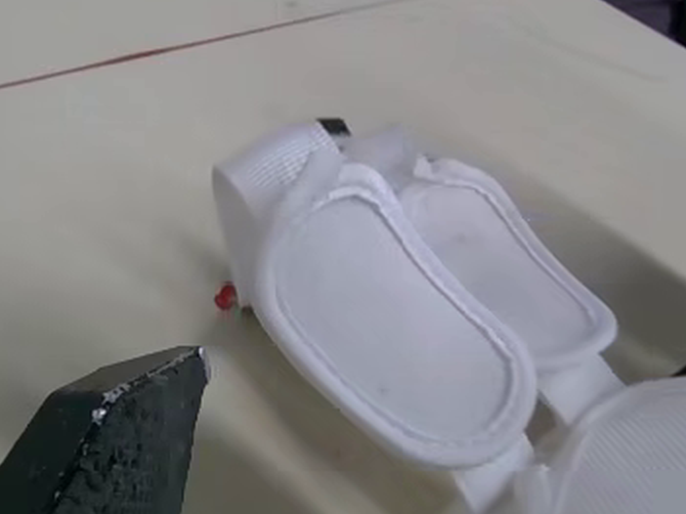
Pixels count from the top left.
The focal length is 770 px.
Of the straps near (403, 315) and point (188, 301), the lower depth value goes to the straps near (403, 315).
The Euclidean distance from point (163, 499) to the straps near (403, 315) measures 9.7 centimetres.
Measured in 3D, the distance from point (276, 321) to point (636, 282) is 22.0 centimetres.
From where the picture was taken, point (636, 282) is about 32.9 centimetres away.
